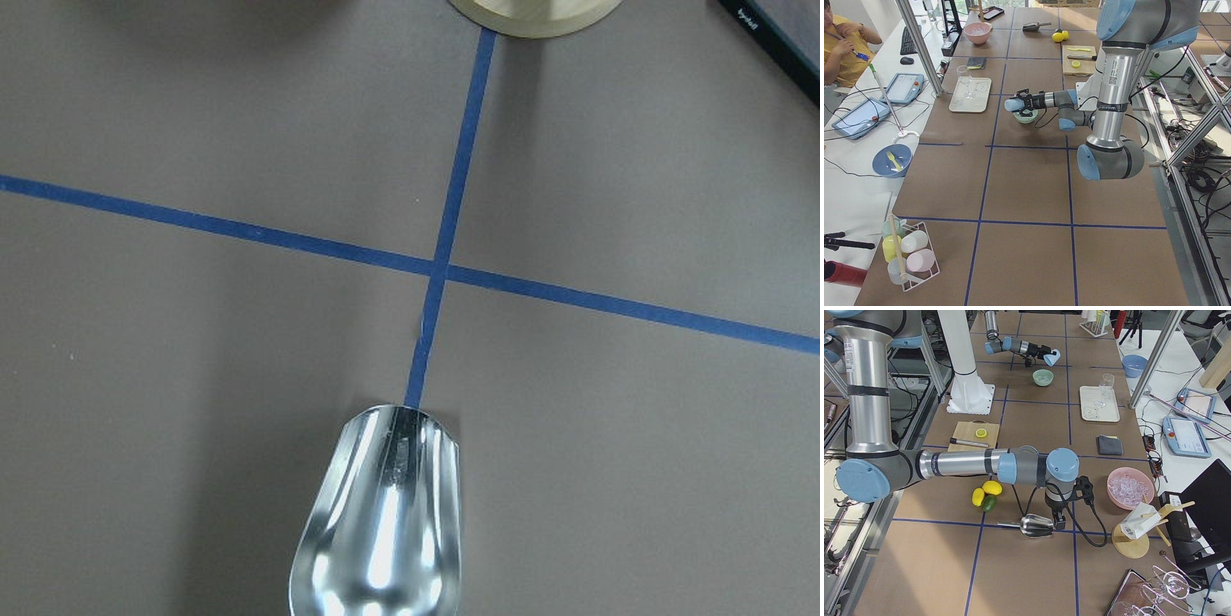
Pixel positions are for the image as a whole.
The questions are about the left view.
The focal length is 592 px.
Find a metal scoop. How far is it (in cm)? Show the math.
Pixel: (378, 526)
Opposite edges: (311, 510), (460, 510)
Size in pixels = 460 - 311 = 149 px
Physical size ≈ 8.9 cm
Distance = focal length · physical size / size in pixels = 592 · 8.9 / 149 = 35.4 cm
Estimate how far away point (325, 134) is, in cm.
38.2
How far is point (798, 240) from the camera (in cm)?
37.8
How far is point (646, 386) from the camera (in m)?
0.377
